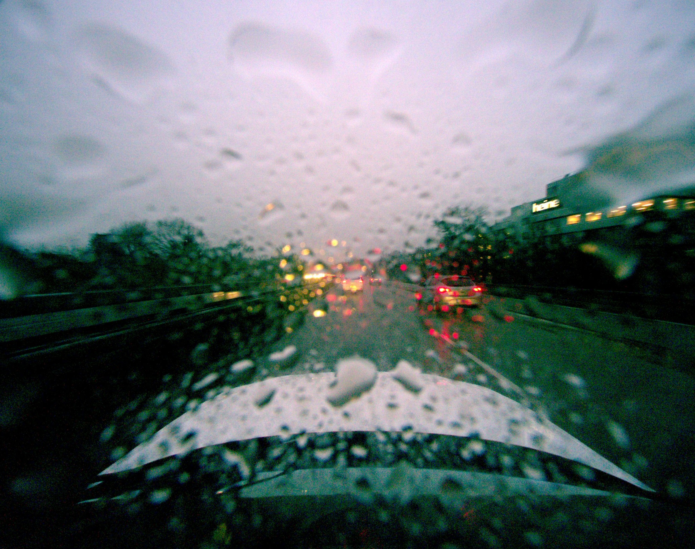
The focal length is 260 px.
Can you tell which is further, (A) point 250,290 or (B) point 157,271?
(B) point 157,271

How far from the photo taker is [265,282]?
367 inches

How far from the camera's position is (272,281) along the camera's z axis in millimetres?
9785

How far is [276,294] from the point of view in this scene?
1093cm

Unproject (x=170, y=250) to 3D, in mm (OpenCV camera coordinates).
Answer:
(-40758, -5047, 58296)

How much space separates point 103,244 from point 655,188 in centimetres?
6907

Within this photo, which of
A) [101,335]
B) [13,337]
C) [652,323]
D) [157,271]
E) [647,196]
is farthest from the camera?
[647,196]

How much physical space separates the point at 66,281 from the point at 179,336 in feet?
103

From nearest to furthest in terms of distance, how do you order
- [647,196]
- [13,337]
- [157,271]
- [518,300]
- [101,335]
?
[13,337] → [101,335] → [518,300] → [157,271] → [647,196]

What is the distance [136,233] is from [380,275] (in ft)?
154

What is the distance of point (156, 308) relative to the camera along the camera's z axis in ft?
14.2

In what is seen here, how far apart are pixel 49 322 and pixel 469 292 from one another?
31.4 feet

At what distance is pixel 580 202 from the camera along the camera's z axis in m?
53.4

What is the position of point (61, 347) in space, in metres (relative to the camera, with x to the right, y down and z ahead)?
(-3.09, 0.78, 2.76)

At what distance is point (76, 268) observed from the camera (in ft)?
83.0

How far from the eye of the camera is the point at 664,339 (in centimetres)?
578

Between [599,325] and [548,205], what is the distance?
63700mm

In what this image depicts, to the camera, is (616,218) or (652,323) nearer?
(652,323)

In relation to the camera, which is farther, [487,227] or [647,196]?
[647,196]

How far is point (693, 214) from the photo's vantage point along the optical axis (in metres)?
23.7

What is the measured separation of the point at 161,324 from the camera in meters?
4.14

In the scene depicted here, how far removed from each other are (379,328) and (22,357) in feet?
20.3

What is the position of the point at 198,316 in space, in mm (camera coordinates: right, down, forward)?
(-2822, 797, 4768)
